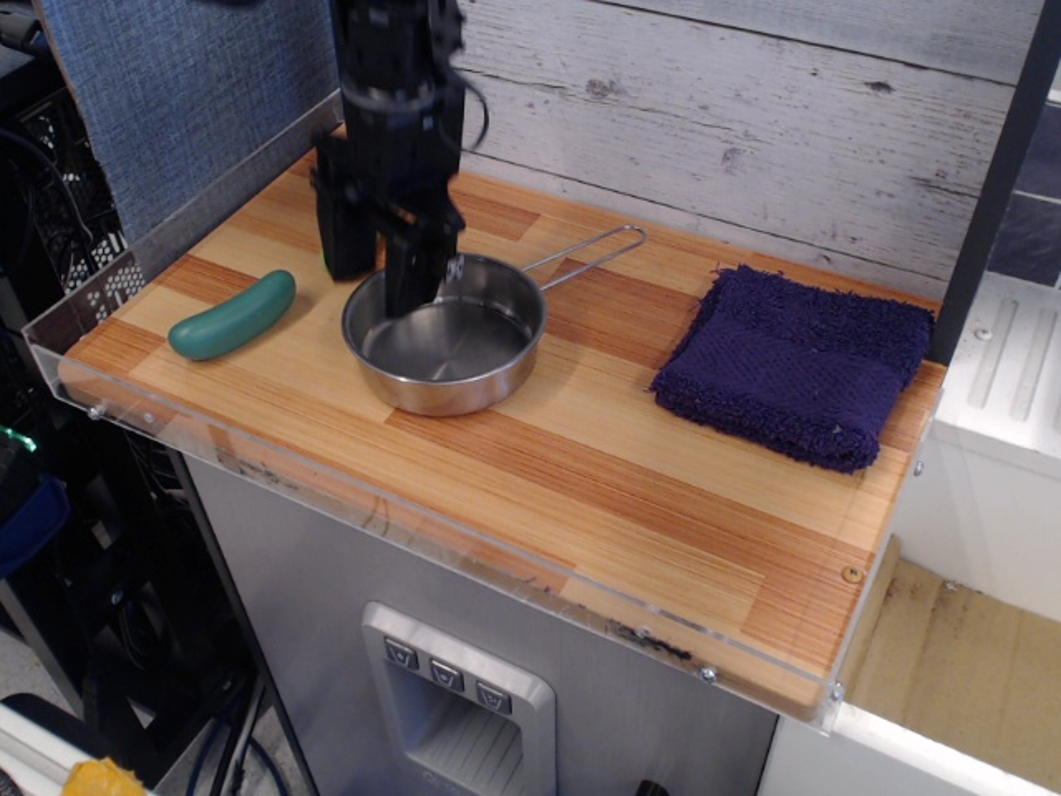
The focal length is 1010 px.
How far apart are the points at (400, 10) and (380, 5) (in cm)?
0.9
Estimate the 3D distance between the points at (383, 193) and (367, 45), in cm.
6.4
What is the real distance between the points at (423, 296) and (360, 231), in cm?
4.8
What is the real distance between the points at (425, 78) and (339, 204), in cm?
7.7
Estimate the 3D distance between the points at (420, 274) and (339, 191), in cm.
5.6
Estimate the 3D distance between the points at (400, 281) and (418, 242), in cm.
2.1
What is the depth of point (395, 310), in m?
0.48
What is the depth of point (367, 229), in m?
0.51
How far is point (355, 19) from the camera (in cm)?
41.3
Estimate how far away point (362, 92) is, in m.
0.42
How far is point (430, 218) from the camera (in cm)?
44.1
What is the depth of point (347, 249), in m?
0.50
